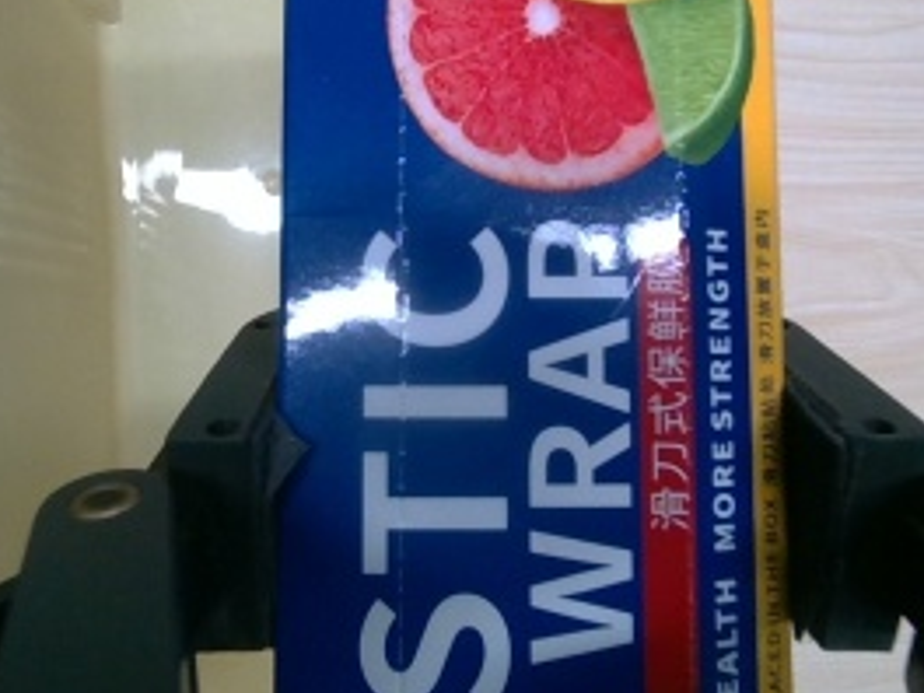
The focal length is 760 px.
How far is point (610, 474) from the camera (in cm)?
7.8
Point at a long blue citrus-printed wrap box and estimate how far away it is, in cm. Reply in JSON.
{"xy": [533, 572], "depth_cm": 7.6}
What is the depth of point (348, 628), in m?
0.076
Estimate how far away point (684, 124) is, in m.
0.082
